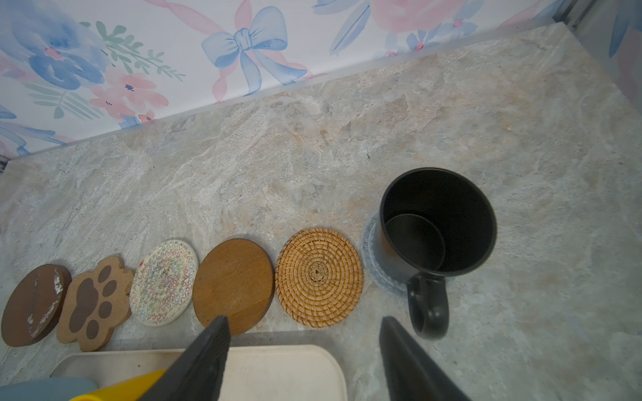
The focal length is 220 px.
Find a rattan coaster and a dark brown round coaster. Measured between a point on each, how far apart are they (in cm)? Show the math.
Rattan coaster: pixel (319, 272), depth ≈ 27.0 cm
Dark brown round coaster: pixel (45, 306), depth ≈ 33.3 cm
Gap across the image ≈ 40.8 cm
Depth gap = 33.3 - 27.0 = 6.3 cm
Total distance = √(gap across the image² + depth gap²) = √(40.8² + 6.3²) = 41.3 cm
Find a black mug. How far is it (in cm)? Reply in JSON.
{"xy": [435, 231], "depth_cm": 25.0}
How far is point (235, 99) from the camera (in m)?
0.441
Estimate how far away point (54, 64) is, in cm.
37.7
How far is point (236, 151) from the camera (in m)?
0.378
